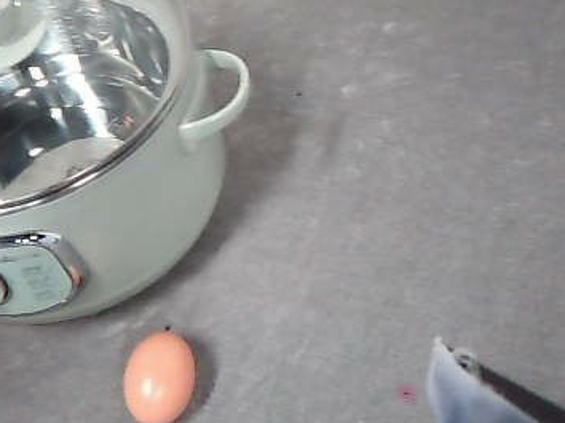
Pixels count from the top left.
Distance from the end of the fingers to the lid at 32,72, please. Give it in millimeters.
419 mm.

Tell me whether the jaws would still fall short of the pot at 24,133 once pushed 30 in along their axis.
No.

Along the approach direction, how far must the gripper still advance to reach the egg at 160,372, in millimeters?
245 mm.

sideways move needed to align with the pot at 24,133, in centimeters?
13.1 cm to the left.

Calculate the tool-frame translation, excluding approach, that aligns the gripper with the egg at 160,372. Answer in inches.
0.9 in to the left, then 6.4 in down.

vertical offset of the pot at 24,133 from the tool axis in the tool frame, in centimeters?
6.1 cm down.

